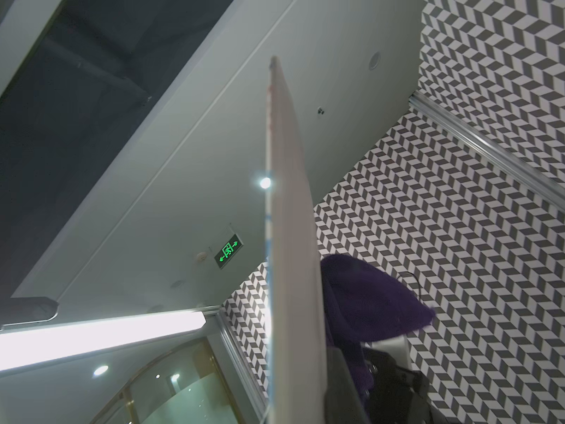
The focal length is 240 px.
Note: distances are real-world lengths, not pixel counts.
| the point at (530, 128)–the point at (345, 192) distance | 17.7 in. |
| camera-to-point at (286, 175) distance | 2.8 in. |
| the point at (368, 235) distance to camera | 28.4 in. |
| the point at (447, 171) camera distance | 26.1 in. |
| depth of the point at (345, 192) | 30.8 in. |
| more distant of the point at (530, 128) / the point at (384, 262) | The point at (384, 262). |
| est. distance the point at (494, 180) to the point at (368, 235) | 13.8 in. |
| the point at (494, 180) depth (from camera) | 24.0 in. |
